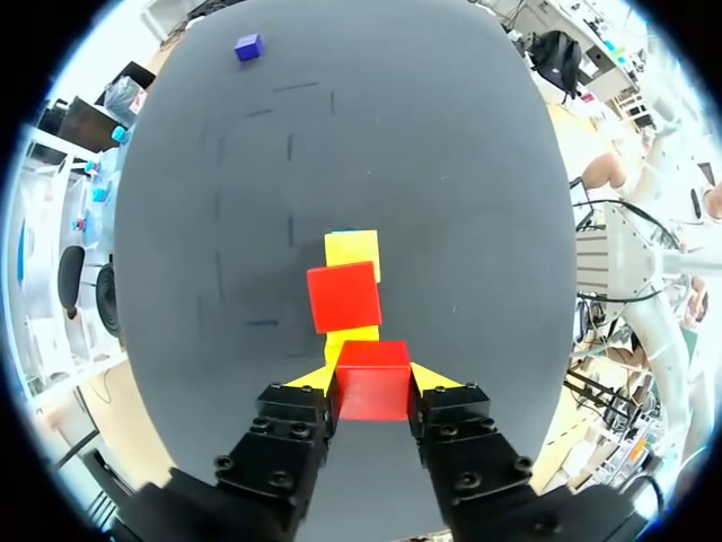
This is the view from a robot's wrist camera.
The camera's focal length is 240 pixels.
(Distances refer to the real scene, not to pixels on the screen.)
- Length of the straight line joining pixel (x=509, y=428) and pixel (x=398, y=416)?
- It comes to 29.7 cm.
- In this picture, how far from the camera is pixel (x=398, y=416)?
- Around 9.8 cm.
- How much distance separates the camera from pixel (x=357, y=163)?
- Pixel (x=357, y=163) sits about 21.9 cm away.
- Tell me the distance between pixel (x=424, y=241) and pixel (x=182, y=201).
- Close to 27.8 cm.
- Checking: how far is pixel (x=276, y=134) from my camera right now?
- The depth is 20.9 cm.
